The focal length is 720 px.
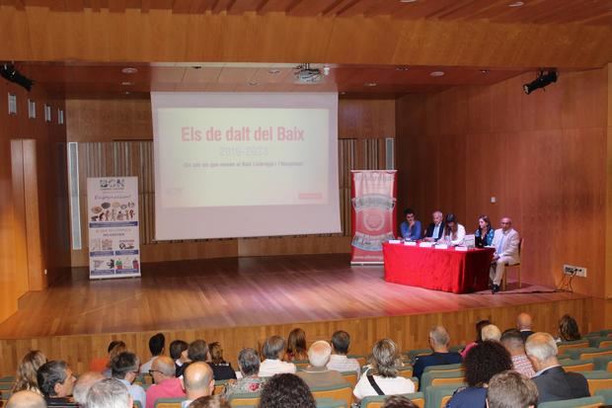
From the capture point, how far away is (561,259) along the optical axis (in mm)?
10070

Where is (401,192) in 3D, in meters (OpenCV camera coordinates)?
(2.02, -0.25, 15.25)

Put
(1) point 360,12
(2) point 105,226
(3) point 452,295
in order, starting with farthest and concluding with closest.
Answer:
1. (2) point 105,226
2. (3) point 452,295
3. (1) point 360,12

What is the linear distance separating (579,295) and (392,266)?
2.76m

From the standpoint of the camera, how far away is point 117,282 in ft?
38.1

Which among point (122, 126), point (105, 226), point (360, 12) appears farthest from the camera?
point (122, 126)

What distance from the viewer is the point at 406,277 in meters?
10.8

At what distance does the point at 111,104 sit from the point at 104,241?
11.0 feet

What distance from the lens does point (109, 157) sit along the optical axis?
45.7 ft

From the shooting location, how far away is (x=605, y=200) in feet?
30.5

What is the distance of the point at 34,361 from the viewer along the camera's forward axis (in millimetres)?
4578

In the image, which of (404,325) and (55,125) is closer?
(404,325)

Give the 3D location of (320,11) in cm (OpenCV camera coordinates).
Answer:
(15, -204, 762)

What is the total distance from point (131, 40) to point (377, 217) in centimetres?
619

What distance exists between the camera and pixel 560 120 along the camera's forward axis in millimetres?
9977

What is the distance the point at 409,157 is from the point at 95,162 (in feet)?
20.5

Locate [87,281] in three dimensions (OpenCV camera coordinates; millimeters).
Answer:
(-3608, 1270, 11852)

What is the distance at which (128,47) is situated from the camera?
7.64 m

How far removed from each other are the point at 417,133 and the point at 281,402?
12.0m

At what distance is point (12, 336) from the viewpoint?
7.94 metres

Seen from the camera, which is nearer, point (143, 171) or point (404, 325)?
point (404, 325)

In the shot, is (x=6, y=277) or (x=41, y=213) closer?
(x=6, y=277)

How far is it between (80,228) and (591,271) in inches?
363
